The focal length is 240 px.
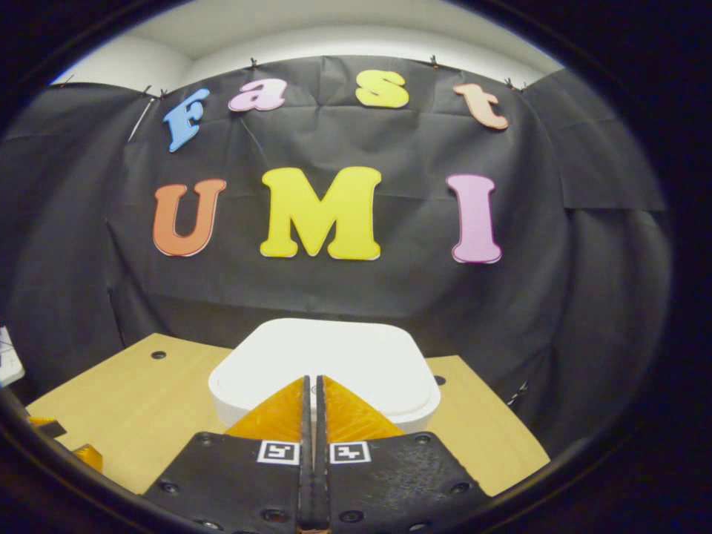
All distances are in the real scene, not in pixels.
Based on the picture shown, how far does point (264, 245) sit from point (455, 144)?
2.360 ft

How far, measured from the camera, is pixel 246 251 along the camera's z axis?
25.76 inches

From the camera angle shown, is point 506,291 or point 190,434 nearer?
point 190,434

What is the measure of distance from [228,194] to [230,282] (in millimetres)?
318

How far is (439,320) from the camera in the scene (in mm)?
690

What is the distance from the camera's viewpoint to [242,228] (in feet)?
2.13

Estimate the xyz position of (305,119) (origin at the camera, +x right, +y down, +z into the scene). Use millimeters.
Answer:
(-140, -561, 633)

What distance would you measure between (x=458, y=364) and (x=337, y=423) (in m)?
0.72

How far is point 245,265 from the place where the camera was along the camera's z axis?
65.7 centimetres

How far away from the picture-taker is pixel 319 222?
65.7 cm

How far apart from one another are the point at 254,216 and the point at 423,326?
2.093 ft

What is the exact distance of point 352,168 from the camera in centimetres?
64.5

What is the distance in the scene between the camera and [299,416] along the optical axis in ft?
0.31

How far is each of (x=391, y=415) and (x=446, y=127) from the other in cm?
86.2

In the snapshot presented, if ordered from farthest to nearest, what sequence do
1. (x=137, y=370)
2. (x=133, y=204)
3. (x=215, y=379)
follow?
(x=133, y=204) > (x=137, y=370) > (x=215, y=379)

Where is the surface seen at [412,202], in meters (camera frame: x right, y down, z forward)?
(0.170, -0.212, 0.656)

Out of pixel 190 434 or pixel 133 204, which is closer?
pixel 190 434

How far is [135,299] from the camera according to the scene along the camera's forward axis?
633 millimetres

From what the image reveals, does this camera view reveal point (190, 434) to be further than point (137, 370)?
No

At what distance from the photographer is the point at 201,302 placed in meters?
0.65

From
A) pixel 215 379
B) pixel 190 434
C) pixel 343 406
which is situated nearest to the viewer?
pixel 343 406

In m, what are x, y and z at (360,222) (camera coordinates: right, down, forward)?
(0.016, -0.141, 0.660)

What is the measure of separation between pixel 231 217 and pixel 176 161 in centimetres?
39.6
